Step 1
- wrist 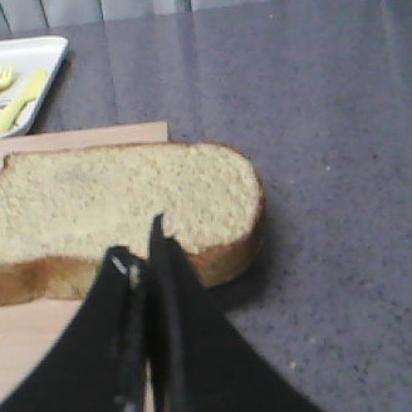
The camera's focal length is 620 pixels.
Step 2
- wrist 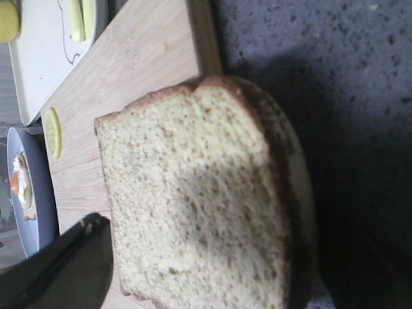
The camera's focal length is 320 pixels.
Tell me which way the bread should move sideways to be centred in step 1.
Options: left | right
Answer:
right
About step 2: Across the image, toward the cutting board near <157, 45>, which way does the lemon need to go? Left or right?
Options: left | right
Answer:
right
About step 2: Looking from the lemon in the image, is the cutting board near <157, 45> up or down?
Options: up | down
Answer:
up
